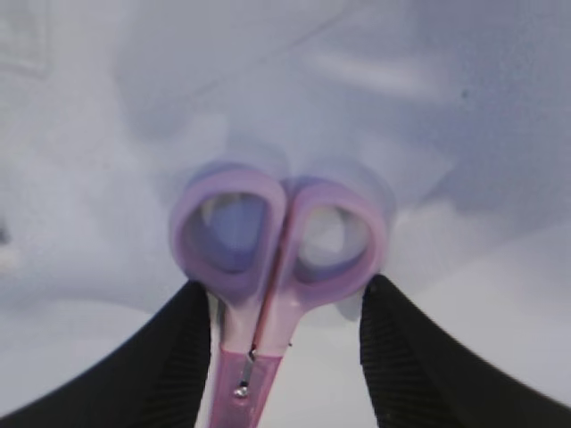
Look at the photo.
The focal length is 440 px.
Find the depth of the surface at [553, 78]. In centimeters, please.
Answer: 9.9 cm
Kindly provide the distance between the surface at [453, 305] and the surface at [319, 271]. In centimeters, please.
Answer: 4.4 cm
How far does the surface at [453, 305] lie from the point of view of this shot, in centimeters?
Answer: 13.4 cm
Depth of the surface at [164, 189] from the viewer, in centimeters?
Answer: 10.8 cm
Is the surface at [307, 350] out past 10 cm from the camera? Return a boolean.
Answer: true
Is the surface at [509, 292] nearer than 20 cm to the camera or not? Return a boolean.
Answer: true
